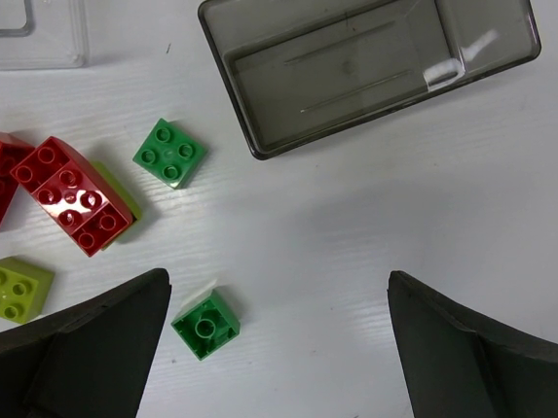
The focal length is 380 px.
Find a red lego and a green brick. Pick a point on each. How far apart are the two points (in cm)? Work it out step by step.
Red lego: pixel (63, 182), depth ~ 20.8 cm
Green brick: pixel (14, 291), depth ~ 23.3 cm
Offset across the image ~ 7.9 cm
Depth offset = 23.3 - 20.8 = 2.5 cm
Straight-line distance = sqrt(offset across the image**2 + depth offset**2) = sqrt(7.9**2 + 2.5**2) = 8.3 cm
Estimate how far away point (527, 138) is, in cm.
26.8
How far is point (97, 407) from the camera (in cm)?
9.8
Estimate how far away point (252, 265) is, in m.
0.265
